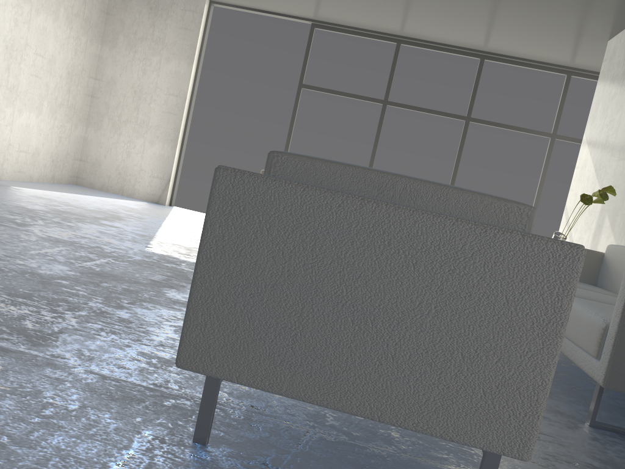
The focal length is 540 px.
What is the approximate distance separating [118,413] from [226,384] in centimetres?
36

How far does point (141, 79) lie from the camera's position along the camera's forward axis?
256 inches

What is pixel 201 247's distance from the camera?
3.68 ft

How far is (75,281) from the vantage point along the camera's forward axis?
224 cm

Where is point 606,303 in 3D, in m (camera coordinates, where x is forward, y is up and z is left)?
(2.43, -0.31, -1.32)

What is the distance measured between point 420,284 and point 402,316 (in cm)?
7

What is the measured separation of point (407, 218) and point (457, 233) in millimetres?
100

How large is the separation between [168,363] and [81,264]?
1.23 metres

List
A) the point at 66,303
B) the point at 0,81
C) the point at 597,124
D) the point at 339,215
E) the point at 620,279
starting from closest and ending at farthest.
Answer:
1. the point at 339,215
2. the point at 66,303
3. the point at 620,279
4. the point at 597,124
5. the point at 0,81

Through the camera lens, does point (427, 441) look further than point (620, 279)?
No

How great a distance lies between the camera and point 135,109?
21.4ft

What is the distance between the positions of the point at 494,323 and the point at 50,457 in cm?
87

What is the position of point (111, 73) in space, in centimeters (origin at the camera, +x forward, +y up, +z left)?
(654, 194, 243)

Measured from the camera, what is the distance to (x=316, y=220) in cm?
109

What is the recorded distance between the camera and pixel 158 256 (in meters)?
3.19

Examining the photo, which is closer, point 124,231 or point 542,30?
point 124,231

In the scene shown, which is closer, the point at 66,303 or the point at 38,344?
the point at 38,344

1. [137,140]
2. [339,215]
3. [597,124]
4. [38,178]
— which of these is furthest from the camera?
[137,140]

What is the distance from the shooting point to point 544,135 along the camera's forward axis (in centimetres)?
608

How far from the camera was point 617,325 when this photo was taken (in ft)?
5.85

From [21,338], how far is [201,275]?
2.43 feet

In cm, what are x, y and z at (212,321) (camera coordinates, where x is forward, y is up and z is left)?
(113, -18, 21)

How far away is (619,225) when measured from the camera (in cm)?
388
